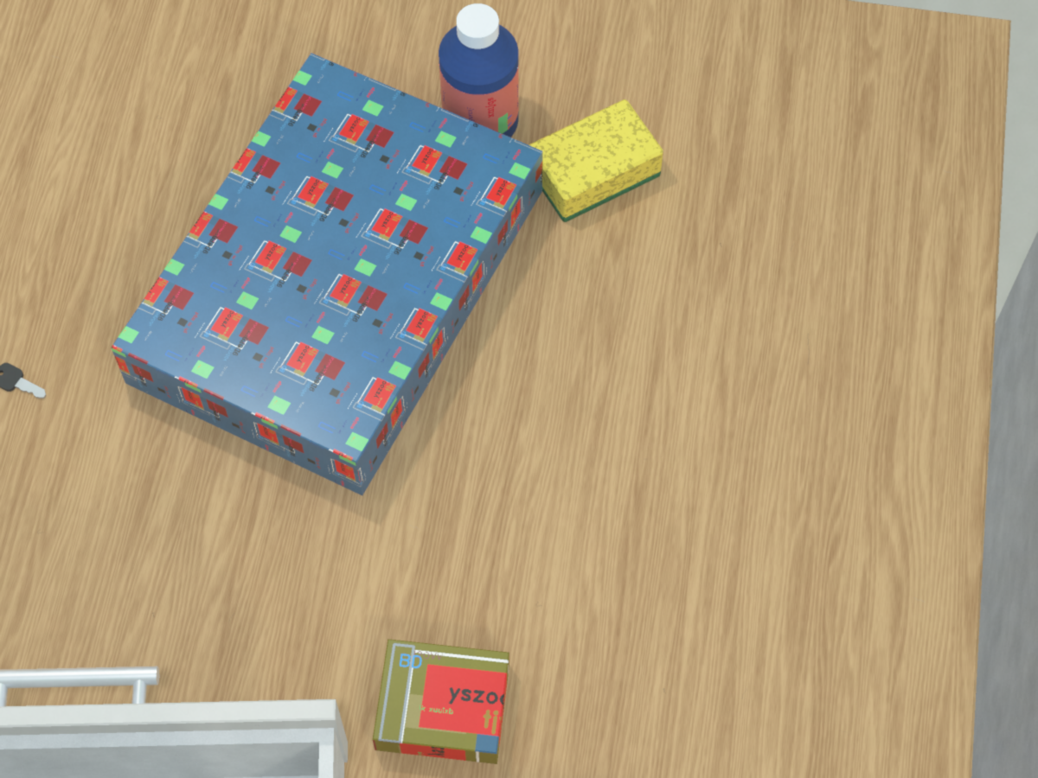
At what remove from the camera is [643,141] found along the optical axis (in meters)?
1.439

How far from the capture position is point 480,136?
4.642ft

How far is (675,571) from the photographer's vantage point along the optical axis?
1.324m

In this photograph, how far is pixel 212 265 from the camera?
1.366m

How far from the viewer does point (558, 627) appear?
1306 mm

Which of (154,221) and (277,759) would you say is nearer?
(277,759)

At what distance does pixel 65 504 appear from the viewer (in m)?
1.347

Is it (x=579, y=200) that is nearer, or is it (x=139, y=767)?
(x=139, y=767)

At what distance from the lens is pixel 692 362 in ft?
4.579

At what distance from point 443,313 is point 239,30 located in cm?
33.5

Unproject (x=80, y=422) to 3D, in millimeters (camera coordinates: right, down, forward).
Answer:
(-310, 24, 1375)

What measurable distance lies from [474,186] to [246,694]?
394 mm

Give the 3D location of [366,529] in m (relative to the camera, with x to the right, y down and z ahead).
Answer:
(-0.105, 0.097, 1.338)

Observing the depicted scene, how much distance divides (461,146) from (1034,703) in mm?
637

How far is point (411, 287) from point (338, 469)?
139 millimetres

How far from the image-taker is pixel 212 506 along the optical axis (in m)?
1.346

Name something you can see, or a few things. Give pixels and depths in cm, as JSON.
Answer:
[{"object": "box", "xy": [331, 271], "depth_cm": 136.4}, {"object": "bottle", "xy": [481, 70], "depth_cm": 139.6}]

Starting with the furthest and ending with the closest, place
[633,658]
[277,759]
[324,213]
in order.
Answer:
[324,213] → [633,658] → [277,759]
